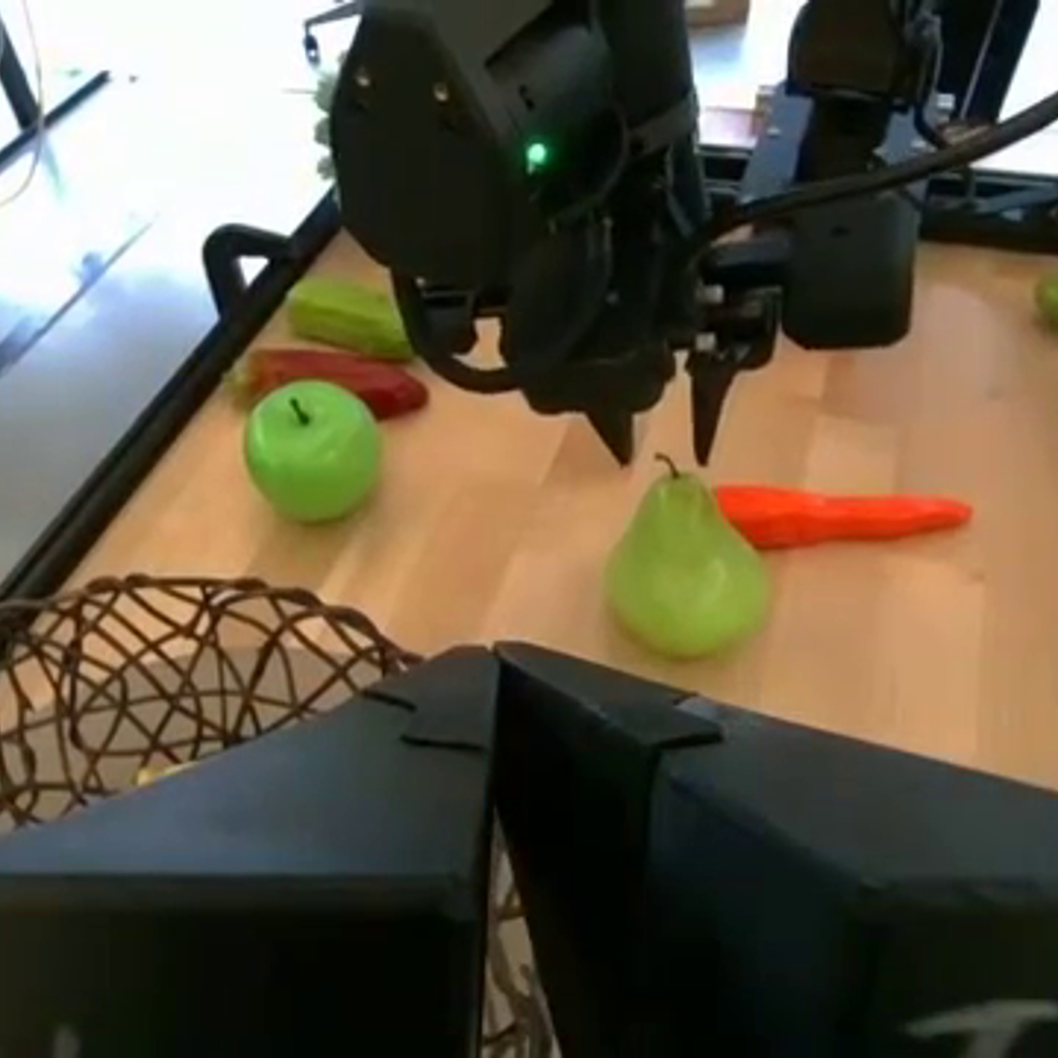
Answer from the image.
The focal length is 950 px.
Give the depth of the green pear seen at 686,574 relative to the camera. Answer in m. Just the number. 0.469
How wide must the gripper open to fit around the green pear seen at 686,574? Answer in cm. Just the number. 8.1
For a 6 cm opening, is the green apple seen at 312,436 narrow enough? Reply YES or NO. NO
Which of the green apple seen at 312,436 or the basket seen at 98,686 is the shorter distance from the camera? basket
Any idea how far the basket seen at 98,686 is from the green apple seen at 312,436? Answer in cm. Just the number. 18.8
